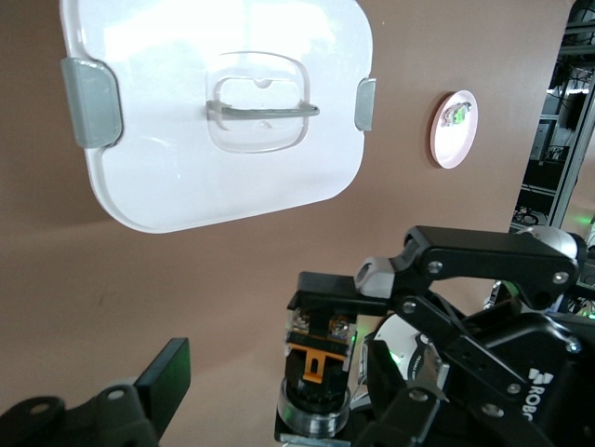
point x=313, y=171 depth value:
43.7 cm.
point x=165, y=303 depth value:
53.5 cm.
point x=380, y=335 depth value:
90.0 cm.
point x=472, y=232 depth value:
14.8 cm.
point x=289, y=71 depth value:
37.4 cm.
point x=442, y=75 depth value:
78.1 cm.
